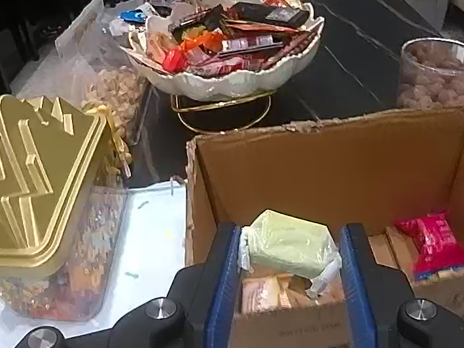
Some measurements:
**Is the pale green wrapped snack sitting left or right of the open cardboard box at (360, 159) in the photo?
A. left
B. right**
A

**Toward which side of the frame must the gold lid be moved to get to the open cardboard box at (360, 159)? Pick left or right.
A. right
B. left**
A

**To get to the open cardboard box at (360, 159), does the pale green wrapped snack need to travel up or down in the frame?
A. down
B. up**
B

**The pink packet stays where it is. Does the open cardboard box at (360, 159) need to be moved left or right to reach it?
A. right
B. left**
A

